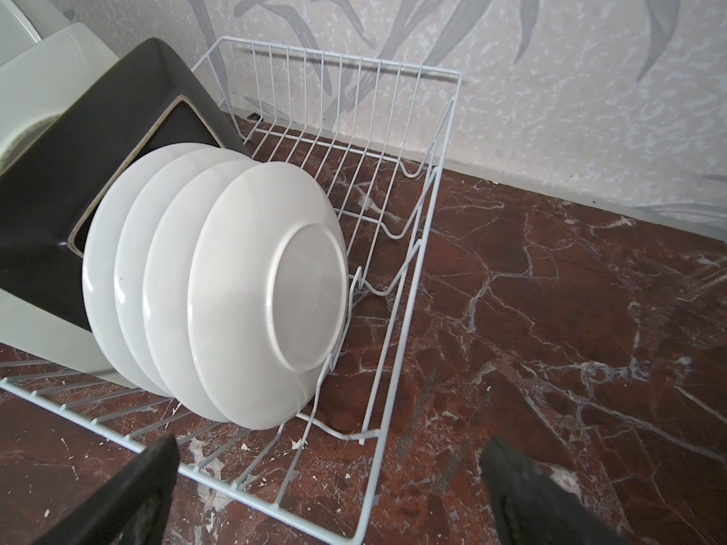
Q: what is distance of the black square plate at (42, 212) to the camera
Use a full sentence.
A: From the lens, the black square plate at (42, 212) is about 0.154 meters away.
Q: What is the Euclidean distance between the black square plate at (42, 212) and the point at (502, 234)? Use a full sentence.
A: As the crow flies, the black square plate at (42, 212) to the point at (502, 234) is 0.452 meters.
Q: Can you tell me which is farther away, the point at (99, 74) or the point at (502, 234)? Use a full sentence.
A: When the point at (99, 74) and the point at (502, 234) are compared by camera distance, the farther is the point at (502, 234).
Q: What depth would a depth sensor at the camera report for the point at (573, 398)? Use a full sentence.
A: Measured from the camera, the point at (573, 398) is 0.331 meters away.
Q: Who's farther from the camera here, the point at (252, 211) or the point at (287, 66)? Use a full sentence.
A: Seen from the camera, of the point at (252, 211) and the point at (287, 66) the further one is the point at (287, 66).
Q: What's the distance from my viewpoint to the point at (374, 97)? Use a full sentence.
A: From where the picture was taken, the point at (374, 97) is about 0.470 meters away.
